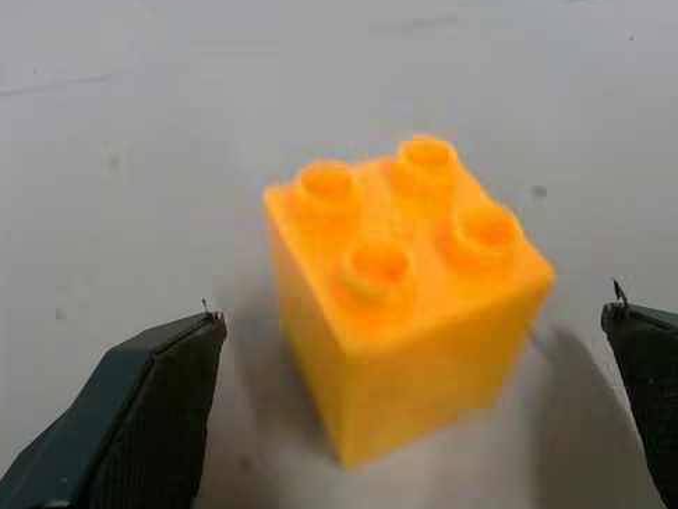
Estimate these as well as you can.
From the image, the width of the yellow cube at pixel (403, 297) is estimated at 1.7 inches.
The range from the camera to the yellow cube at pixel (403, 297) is 2.9 inches.
